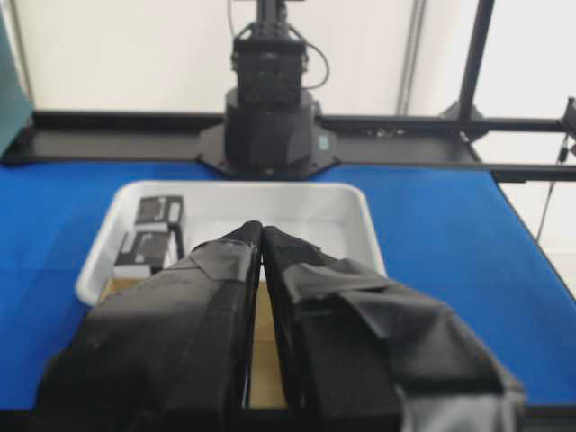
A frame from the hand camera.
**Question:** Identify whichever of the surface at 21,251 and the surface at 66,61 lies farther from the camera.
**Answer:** surface at 66,61

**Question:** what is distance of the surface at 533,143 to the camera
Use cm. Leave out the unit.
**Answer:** 126.4

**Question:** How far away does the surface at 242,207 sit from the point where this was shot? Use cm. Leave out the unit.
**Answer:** 70.3

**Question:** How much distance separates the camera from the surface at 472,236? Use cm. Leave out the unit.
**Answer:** 68.8

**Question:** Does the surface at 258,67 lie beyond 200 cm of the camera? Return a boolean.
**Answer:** false

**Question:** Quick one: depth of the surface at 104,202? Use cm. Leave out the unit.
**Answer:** 73.6

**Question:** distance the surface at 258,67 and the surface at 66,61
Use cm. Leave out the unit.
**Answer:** 99.0

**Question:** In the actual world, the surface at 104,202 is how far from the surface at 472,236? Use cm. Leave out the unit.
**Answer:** 46.2

